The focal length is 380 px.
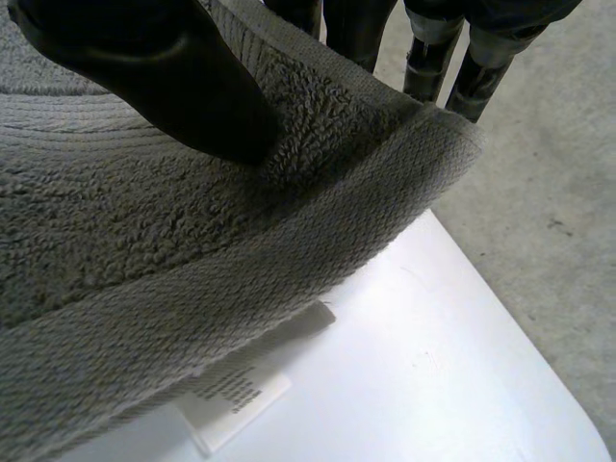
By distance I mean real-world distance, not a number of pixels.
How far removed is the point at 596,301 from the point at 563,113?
21.9 centimetres

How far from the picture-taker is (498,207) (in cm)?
47.4

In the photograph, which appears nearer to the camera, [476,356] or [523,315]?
[476,356]

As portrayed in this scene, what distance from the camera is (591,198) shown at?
42.1 centimetres

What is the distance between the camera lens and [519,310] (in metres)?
0.475

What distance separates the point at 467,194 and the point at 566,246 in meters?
0.126

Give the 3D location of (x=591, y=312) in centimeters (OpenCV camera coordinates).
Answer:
(33.2, 9.8, 43.4)

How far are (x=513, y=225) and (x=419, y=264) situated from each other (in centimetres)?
16.8

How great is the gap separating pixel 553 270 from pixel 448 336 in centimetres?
21.0

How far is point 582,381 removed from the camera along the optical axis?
44.7cm

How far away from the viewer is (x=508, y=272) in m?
0.477

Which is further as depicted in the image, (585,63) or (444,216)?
(444,216)

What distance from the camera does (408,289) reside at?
1.109ft

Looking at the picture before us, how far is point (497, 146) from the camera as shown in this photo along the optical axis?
466 millimetres

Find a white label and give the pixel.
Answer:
(231, 396)

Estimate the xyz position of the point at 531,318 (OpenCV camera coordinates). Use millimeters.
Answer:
(283, 112, 468)

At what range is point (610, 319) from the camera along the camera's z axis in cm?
42.5
